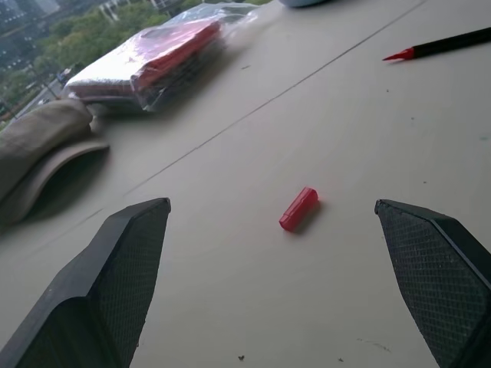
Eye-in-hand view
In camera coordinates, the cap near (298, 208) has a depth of 186 millimeters.
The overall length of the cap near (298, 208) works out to 31 millimeters.
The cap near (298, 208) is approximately 13 millimeters in width.
